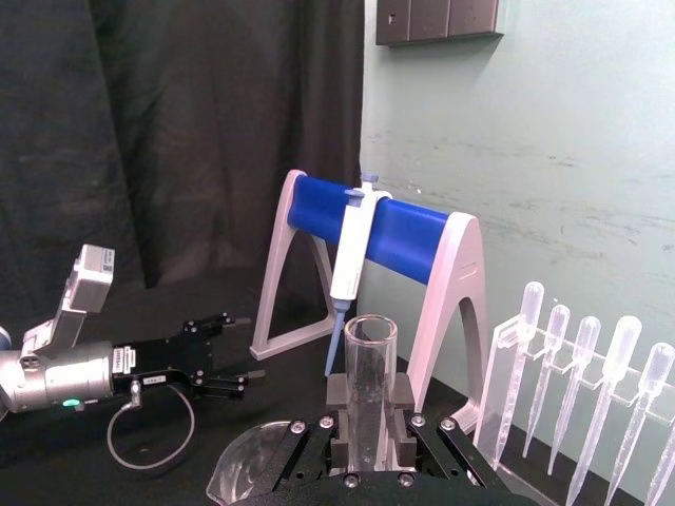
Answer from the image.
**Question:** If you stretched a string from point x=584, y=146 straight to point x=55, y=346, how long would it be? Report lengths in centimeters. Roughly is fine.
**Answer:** Approximately 73 centimeters.

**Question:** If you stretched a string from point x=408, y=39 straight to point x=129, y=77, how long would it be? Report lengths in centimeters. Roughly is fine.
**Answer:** Approximately 51 centimeters.

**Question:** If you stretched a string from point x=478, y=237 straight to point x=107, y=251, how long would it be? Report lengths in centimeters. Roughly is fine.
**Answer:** Approximately 32 centimeters.

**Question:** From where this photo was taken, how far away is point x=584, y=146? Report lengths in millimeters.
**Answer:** Roughly 634 millimeters.

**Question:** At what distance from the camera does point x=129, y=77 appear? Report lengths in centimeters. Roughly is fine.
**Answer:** Its depth is about 70 centimeters.

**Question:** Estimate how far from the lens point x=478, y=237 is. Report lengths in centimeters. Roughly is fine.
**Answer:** Roughly 38 centimeters from the viewpoint.

